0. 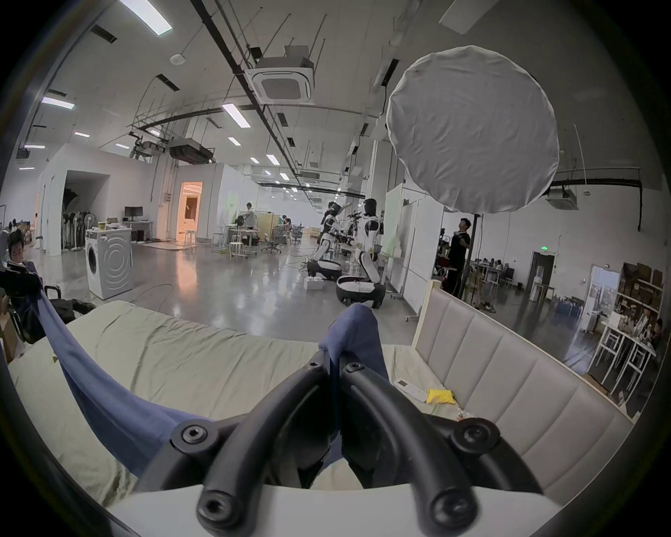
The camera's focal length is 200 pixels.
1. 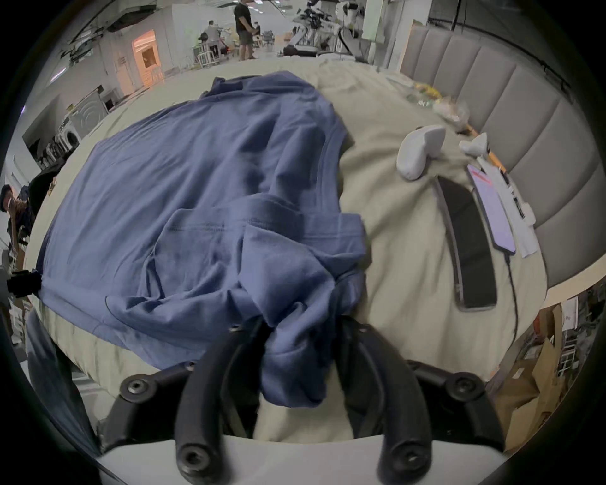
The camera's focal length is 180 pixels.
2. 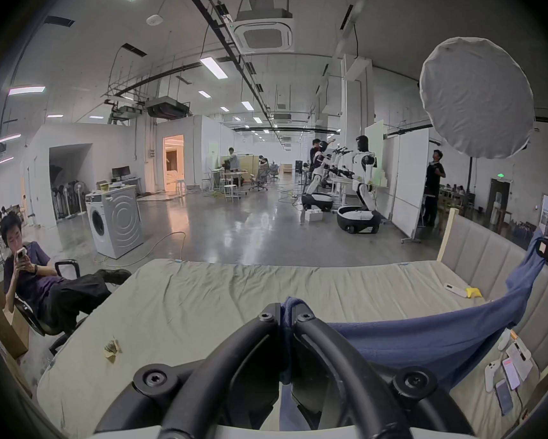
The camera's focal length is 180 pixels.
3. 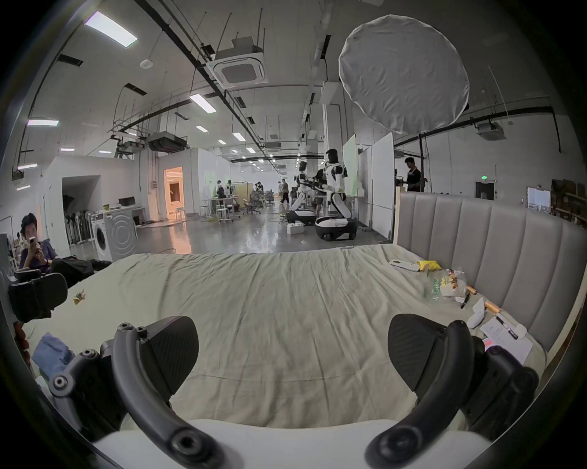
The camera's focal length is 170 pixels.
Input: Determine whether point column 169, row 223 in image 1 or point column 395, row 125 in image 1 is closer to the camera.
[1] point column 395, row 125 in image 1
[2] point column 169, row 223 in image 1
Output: 2
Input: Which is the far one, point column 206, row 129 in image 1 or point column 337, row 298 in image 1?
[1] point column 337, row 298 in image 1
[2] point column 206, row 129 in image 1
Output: 2
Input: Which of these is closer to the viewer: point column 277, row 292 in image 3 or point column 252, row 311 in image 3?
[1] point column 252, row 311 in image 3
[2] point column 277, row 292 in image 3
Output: 1
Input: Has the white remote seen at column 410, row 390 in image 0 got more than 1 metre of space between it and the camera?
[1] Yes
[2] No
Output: 2
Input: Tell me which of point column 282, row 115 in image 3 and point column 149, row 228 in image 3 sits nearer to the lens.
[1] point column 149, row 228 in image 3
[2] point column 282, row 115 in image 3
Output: 1
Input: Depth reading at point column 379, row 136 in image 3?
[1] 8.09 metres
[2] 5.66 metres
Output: 2
